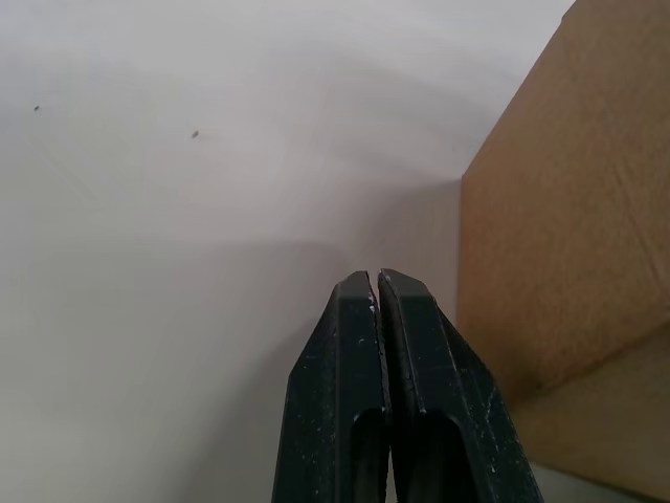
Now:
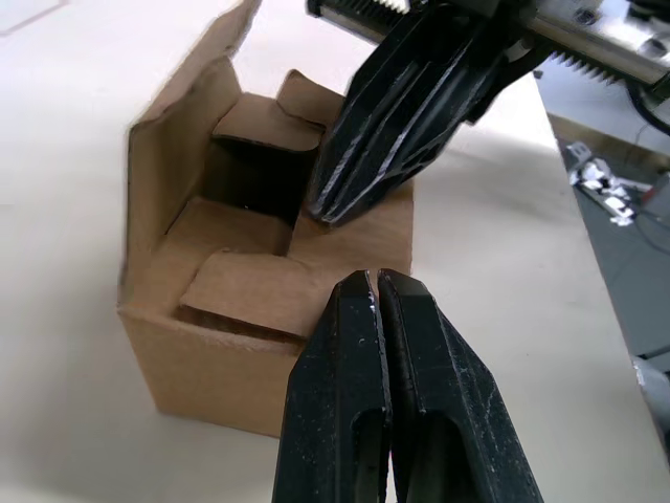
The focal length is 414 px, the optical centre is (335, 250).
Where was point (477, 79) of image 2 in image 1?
moved
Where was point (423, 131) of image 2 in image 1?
moved
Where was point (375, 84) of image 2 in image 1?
moved
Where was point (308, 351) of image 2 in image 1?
on the gripper
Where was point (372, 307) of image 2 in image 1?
on the gripper
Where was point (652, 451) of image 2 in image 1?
out of view
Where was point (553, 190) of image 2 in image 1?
out of view
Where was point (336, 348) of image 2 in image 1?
on the gripper
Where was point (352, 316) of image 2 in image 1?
on the gripper
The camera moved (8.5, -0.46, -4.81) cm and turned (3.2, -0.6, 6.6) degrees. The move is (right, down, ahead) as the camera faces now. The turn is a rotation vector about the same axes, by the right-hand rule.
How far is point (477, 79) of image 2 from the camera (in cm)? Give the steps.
Match in image 1: it moved, so can't triangulate
Depth by eye: about 11.3 cm
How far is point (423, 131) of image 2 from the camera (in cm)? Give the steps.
Match in image 1: it moved, so can't triangulate
Depth by eye: about 10.8 cm
